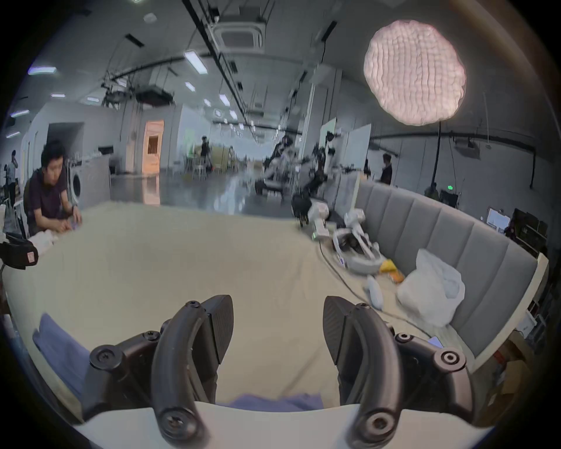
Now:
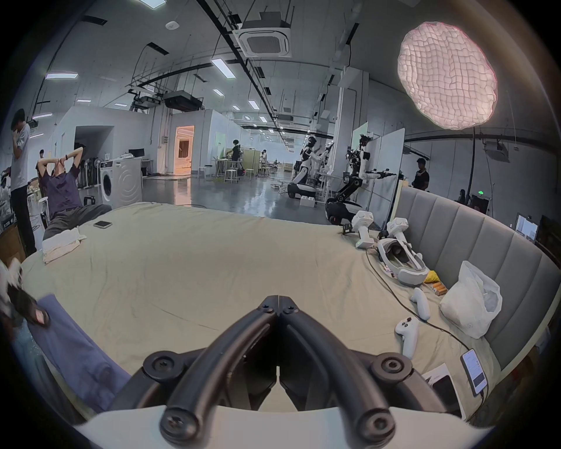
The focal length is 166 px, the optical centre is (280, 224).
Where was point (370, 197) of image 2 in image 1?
[336, 192]
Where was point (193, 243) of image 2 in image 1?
[155, 240]
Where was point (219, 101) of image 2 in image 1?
[190, 96]
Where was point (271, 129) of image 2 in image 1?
[241, 125]
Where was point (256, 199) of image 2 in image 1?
[225, 196]
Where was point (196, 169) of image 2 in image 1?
[165, 166]
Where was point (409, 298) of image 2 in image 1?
[362, 286]
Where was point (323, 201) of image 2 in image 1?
[290, 197]
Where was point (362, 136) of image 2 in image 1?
[328, 132]
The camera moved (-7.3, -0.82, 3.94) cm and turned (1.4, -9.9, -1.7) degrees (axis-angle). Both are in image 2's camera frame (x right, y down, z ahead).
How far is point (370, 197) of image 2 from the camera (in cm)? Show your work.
Match in image 1: (336, 192)
Lens distortion: too large to triangulate
Depth by eye ≈ 315.9 cm
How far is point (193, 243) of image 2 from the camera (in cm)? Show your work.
Match in image 1: (155, 240)
Lens distortion: too large to triangulate
Depth by eye ≈ 61.1 cm
